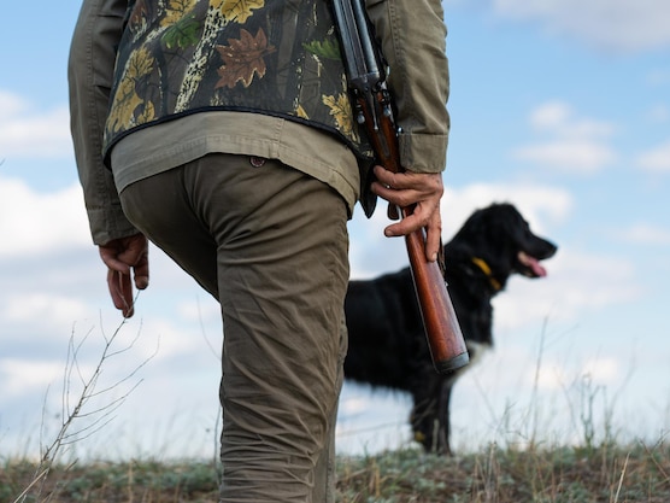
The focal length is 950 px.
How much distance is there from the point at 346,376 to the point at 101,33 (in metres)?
5.69

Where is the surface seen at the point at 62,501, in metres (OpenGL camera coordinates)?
(-1.11, -1.02, -3.86)

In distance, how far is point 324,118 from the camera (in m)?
1.89

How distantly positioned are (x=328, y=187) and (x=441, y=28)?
470mm

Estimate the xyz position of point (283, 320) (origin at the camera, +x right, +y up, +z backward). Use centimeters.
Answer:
(-10, -13, -183)

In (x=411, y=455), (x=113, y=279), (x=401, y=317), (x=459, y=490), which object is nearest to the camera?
(x=113, y=279)

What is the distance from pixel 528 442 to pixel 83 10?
2834 mm

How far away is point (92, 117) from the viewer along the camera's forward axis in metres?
2.42

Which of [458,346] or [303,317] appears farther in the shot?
[458,346]

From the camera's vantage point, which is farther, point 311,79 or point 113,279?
point 113,279

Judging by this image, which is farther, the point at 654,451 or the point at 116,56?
the point at 654,451

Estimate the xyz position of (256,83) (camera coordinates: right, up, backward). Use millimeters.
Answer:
(-154, 328, -1856)

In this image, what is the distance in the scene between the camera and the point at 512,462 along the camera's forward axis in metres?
4.31

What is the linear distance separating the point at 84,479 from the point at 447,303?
95.5 inches

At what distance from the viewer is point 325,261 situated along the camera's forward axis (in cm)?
187

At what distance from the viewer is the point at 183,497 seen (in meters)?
3.92

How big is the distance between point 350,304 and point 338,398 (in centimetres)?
539

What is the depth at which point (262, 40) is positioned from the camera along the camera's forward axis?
6.22 feet

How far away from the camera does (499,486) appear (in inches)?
151

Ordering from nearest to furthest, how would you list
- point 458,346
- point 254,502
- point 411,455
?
point 254,502, point 458,346, point 411,455

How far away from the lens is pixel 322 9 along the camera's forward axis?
198 cm

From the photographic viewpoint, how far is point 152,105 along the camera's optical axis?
6.31 ft

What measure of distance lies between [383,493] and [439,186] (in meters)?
2.10
